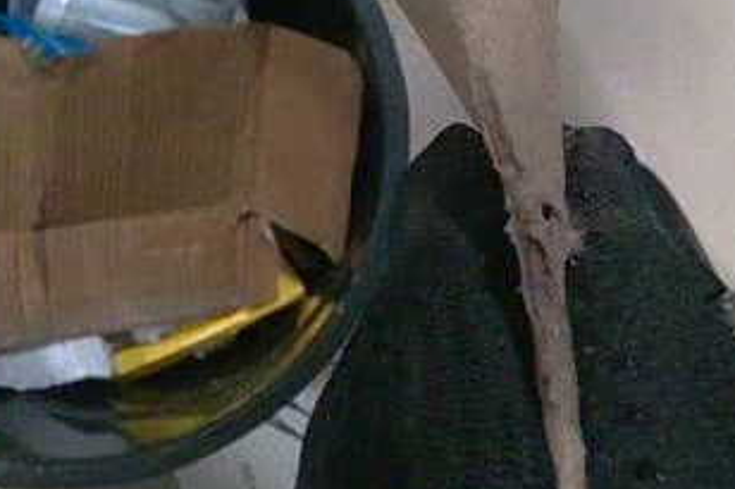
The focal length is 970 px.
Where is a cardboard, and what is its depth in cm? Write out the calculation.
Pixel: (101, 192)
Edge pixels: (87, 332), (97, 53)
Apparent span = √((97 - 87)² + (332 - 53)²) = 279 px
Real span ≈ 11.6 cm
Distance from the camera = focal length × real span / apparent span = 970 × 11.6 / 279 = 40.3 cm
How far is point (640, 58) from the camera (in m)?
0.62
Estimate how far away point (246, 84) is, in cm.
40.1
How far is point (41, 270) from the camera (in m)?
0.39
